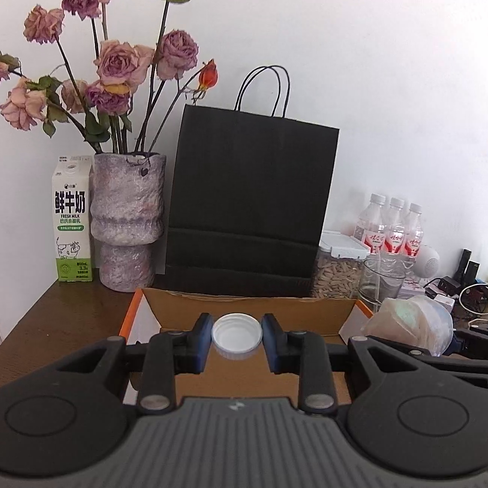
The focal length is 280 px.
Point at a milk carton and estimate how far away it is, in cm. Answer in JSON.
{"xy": [72, 175], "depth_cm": 41.1}
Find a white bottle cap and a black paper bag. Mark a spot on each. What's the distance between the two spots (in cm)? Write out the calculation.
White bottle cap: at (237, 334), depth ≈ 13.0 cm
Black paper bag: at (251, 178), depth ≈ 43.1 cm
Offset across the image ≈ 15.5 cm
Depth offset = 43.1 − 13.0 = 30.1 cm
Straight-line distance = √(offset across the image² + depth offset²) = √(15.5² + 30.1²) = 33.9 cm
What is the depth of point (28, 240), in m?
0.527
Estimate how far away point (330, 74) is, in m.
0.471
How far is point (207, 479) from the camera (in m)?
0.037
